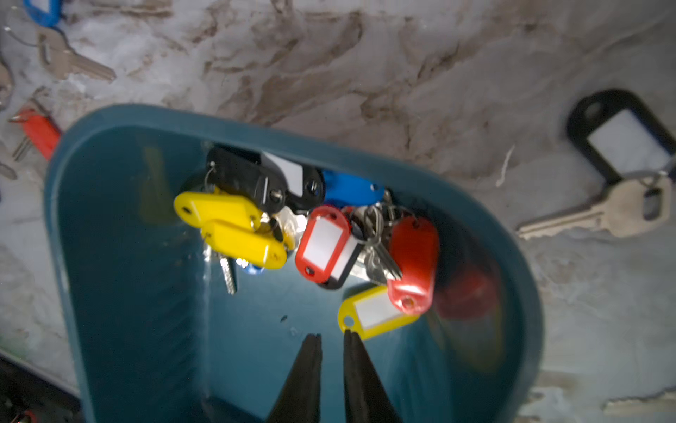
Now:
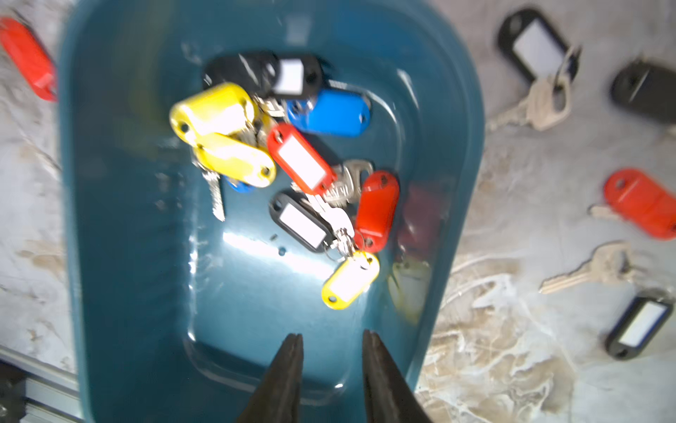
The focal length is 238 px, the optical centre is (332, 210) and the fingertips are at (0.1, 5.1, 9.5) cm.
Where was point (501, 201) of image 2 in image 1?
[557, 312]
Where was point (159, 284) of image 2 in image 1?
[172, 359]
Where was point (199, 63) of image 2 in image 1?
[206, 145]
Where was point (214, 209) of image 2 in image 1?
[225, 286]
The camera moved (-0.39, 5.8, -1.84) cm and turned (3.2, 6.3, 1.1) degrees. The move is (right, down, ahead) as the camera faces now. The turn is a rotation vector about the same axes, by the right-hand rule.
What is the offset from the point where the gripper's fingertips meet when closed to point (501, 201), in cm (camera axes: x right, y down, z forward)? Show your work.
Same point in image 1: (557, 312)
Lens distortion: small
With the camera's turn undone = (557, 312) rotated by (-3.2, -6.3, -1.1) degrees = (518, 314)
Disparity in y = 314 - 201 = 113 px
Pixels from centre = 314 - 210 = 104 px
Depth = (focal length × move down - pixels from centre × move ahead) / disparity = (238 × 5.8 - 104 × (-1.84)) / 113 = (1380.4 - (-191.36)) / 113 = 1571.76 / 113 = 13.9 cm
Right of the camera = (x - centre x) × depth / focal length = (501 - 332) × 13.9 / 238 = 9.9 cm
Down from the camera = (y - centre y) × depth / focal length = (201 - 210) × 13.9 / 238 = -0.5 cm
Offset = (right, down, depth) - fingertips = (9.9, -0.5, 13.9) - (0.1, 5.1, 9.5) = (9.8, -5.6, 4.4) cm
Would closing now pinch that exact spot? no
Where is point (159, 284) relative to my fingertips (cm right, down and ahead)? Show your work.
Same point in image 1: (172, 359)
Lens distortion: small
With the camera's turn undone = (172, 359) rotated by (-3.2, -6.3, -1.1) degrees = (127, 396)
Disparity in y = 396 - 284 = 112 px
Pixels from centre = 396 - 210 = 186 px
Depth = (focal length × move down - pixels from centre × move ahead) / disparity = (238 × 5.8 - 186 × (-1.84)) / 112 = (1380.4 - (-342.24)) / 112 = 1722.64 / 112 = 15.4 cm
Right of the camera ≈ -11.3 cm
Down from the camera ≈ 4.5 cm
Offset = (right, down, depth) - fingertips = (-11.3, 4.5, 15.4) - (0.1, 5.1, 9.5) = (-11.4, -0.6, 5.9) cm
Would closing now pinch that exact spot? no
